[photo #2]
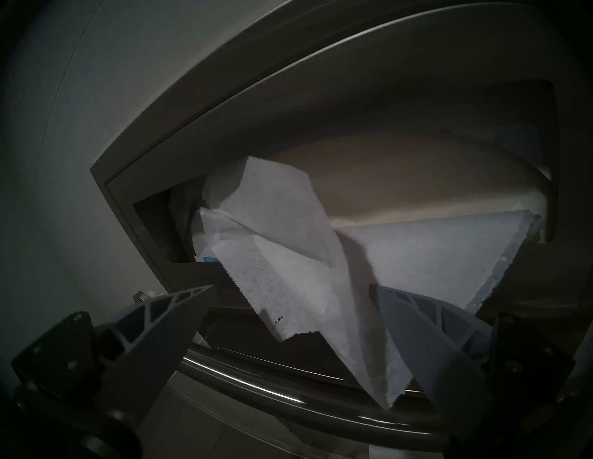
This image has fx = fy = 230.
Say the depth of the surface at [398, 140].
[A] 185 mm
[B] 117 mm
B

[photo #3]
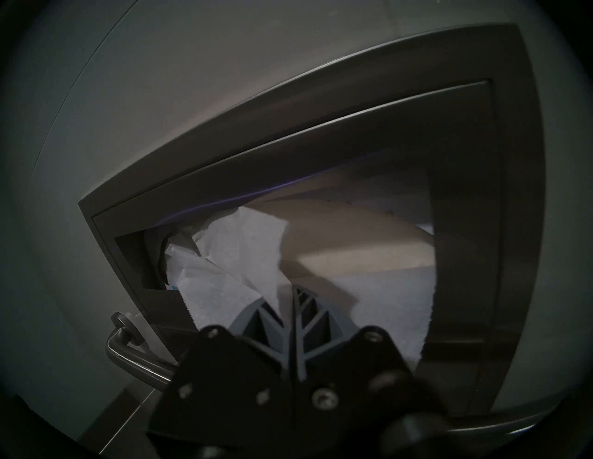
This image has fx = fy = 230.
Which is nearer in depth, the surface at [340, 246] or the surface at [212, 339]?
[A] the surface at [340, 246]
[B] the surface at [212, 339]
B

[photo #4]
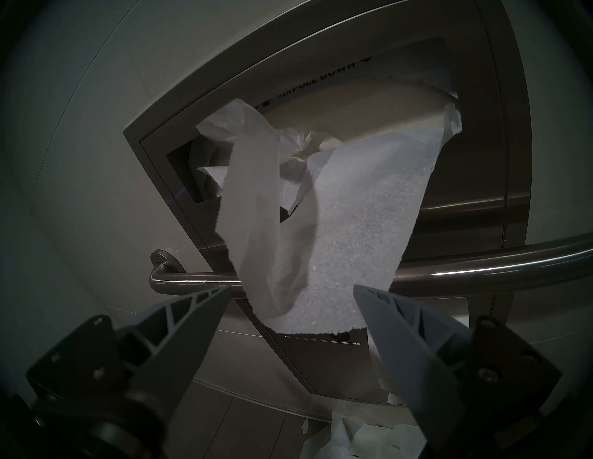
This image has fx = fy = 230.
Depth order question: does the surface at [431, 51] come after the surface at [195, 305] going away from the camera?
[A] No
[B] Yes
B

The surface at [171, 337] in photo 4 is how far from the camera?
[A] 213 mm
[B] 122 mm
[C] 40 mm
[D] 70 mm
D

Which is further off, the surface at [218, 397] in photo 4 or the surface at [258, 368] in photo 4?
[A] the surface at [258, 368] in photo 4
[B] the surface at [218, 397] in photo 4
B

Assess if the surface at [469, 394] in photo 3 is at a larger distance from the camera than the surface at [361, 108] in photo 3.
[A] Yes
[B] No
A

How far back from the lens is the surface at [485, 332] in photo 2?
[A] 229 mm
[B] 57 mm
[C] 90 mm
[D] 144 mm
B

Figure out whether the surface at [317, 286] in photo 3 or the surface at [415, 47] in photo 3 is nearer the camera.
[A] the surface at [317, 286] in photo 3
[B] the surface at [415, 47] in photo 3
B

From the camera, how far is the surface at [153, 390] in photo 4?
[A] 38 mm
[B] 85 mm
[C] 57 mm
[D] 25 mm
C

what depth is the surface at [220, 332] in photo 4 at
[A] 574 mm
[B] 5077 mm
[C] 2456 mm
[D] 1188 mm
A

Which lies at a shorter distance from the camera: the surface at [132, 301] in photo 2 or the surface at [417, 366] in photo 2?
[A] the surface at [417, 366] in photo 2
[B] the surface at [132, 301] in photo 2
A

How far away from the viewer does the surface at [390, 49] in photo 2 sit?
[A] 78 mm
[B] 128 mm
A

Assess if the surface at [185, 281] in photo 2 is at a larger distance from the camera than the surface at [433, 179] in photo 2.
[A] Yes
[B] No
A

